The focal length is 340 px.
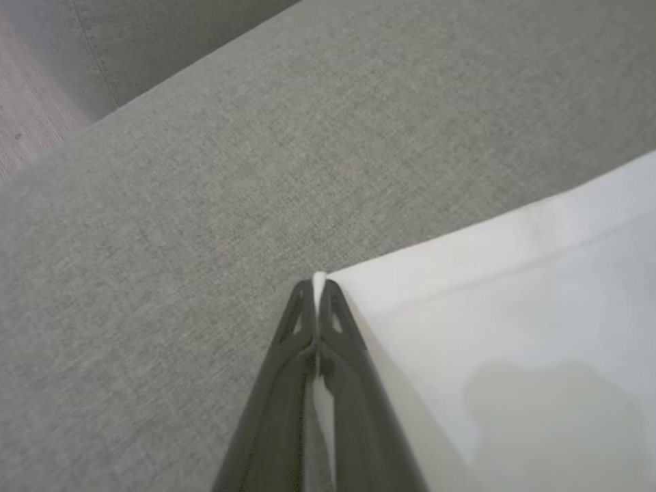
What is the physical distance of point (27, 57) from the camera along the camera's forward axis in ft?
1.80

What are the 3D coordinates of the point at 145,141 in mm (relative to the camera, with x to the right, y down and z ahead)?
(-67, -39, 121)

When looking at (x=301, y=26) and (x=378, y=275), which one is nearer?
(x=378, y=275)

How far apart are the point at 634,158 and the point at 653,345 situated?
0.06m

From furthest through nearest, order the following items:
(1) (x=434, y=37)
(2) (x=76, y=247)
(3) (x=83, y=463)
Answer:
(1) (x=434, y=37) → (2) (x=76, y=247) → (3) (x=83, y=463)

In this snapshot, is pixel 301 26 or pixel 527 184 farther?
pixel 301 26

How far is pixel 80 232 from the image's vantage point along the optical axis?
107 millimetres

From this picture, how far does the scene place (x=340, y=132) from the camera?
0.12 m

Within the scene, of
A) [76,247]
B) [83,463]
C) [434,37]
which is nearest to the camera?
[83,463]

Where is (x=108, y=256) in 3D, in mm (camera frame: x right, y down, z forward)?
(-71, 3, 103)

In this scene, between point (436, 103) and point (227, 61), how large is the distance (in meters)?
0.09

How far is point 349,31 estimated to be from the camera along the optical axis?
136 millimetres

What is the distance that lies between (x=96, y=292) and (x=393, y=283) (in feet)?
0.30

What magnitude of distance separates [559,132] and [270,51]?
0.11 meters

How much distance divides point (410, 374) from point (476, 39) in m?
0.13

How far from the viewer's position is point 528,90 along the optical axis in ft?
0.40

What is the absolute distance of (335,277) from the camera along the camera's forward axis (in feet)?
0.33

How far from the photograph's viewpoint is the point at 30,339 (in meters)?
0.10

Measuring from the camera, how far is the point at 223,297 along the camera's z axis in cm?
9.8

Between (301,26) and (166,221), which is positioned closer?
(166,221)

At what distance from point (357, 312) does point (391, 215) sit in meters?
0.03

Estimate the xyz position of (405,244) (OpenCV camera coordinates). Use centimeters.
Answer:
(2.4, 0.0, 10.3)

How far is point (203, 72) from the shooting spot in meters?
0.14
